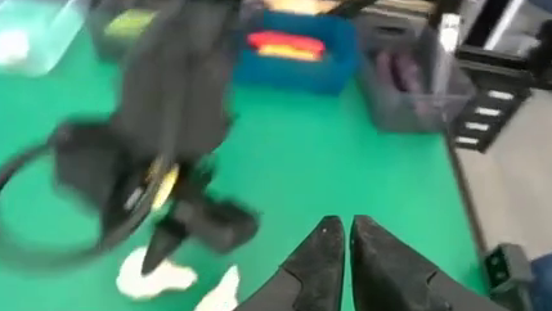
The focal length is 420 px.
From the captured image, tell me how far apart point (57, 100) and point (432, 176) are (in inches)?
20.46

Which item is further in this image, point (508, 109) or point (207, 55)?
point (508, 109)

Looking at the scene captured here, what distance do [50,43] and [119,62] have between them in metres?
0.09

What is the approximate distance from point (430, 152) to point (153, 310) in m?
0.43

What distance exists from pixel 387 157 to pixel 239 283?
11.07 inches

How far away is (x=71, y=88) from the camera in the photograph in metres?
0.59

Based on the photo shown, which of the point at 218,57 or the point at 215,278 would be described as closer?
the point at 218,57

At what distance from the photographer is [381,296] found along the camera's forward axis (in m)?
0.07

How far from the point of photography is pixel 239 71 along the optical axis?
0.62 meters

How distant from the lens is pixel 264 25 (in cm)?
68.6

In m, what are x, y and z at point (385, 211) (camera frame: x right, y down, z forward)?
(0.141, 0.072, 0.524)

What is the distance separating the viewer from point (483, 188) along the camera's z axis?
166.6 centimetres

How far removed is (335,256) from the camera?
78 mm

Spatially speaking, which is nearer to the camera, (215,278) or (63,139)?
(63,139)

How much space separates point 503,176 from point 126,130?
1833 mm

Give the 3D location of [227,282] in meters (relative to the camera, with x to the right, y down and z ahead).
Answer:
(-0.050, 0.132, 0.435)

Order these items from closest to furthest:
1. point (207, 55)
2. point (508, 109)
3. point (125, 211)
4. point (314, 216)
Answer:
point (207, 55), point (125, 211), point (314, 216), point (508, 109)

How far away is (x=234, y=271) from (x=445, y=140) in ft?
1.27

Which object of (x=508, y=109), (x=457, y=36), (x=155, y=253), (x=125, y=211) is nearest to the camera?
(x=125, y=211)

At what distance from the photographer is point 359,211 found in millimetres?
519

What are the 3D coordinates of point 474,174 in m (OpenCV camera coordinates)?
(0.848, 0.080, 1.716)

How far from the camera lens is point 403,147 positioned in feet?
1.99

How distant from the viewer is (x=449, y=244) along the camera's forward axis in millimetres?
502
